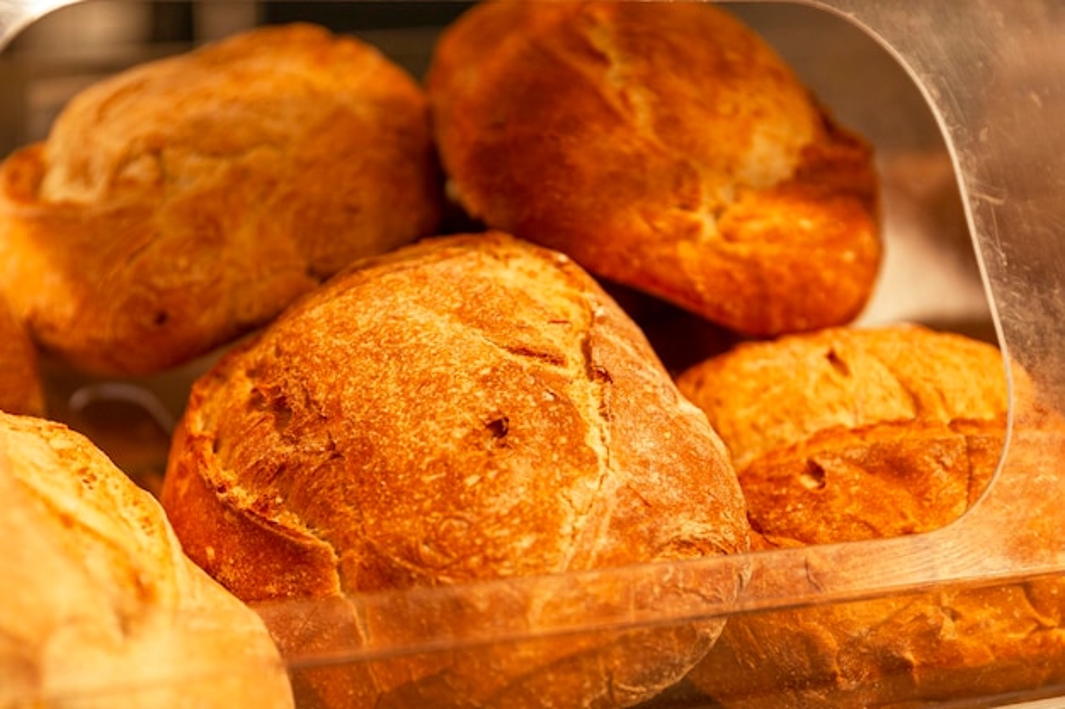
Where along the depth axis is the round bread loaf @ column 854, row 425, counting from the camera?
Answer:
About 35.7 cm
